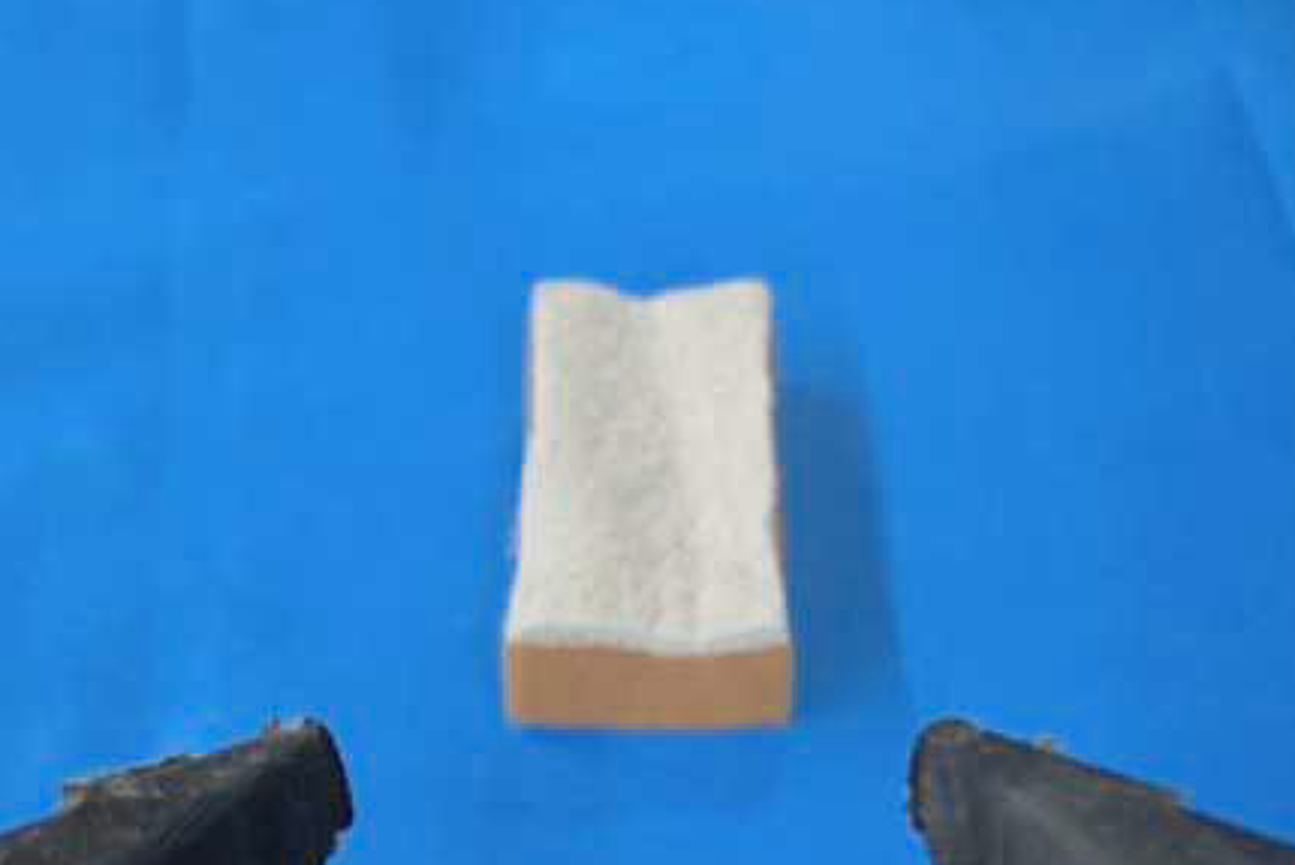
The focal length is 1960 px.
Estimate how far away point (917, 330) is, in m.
0.48
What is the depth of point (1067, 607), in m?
0.42
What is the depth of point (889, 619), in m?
0.42
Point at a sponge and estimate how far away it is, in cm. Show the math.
Location: (652, 504)
Endpoints: (519, 504), (778, 504)
Size in the image = 778 − 519 = 259 px
Physical size ≈ 5.3 cm
Depth = focal length × physical size ÷ size in the image = 1960 × 5.3 ÷ 259 = 40.1 cm
